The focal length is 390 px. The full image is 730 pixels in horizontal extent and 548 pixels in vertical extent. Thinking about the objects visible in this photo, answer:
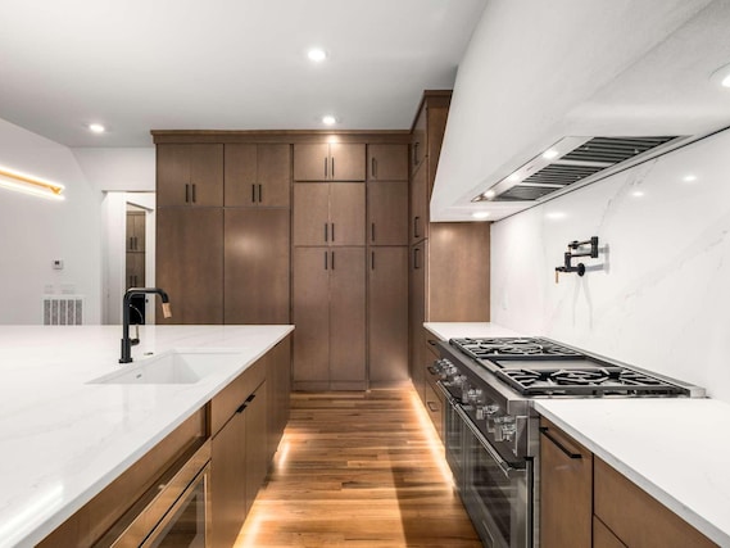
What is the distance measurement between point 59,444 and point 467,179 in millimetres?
1874

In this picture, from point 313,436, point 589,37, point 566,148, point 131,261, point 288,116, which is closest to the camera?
point 589,37

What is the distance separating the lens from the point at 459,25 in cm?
235

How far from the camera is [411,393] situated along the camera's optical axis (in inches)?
160

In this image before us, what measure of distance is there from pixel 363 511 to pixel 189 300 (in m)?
2.92

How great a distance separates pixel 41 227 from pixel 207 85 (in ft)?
8.66

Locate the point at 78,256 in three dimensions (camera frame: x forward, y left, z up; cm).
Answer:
(429, 327, 20)

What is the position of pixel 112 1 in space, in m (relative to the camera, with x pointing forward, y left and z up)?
(2.08, 1.39, 1.50)

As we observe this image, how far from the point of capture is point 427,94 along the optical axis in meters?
3.14

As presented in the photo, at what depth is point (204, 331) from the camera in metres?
2.54

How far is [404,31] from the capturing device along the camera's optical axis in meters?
2.42

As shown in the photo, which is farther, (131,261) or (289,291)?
(131,261)

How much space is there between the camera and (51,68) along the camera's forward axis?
2.75 metres

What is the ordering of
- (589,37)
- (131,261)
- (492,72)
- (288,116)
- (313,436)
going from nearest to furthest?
(589,37) < (492,72) < (313,436) < (288,116) < (131,261)

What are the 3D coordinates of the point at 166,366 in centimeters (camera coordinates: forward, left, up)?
(180, 95, -44)

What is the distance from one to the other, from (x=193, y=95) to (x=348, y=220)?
5.96 feet

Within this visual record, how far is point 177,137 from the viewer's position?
4016 mm

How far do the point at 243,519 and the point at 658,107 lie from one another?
2133mm

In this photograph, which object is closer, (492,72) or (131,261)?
(492,72)

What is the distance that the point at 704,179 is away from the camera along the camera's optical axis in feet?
4.19

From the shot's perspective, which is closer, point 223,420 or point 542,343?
point 223,420

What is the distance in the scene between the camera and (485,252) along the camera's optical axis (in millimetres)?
3169

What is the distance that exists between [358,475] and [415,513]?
47 centimetres
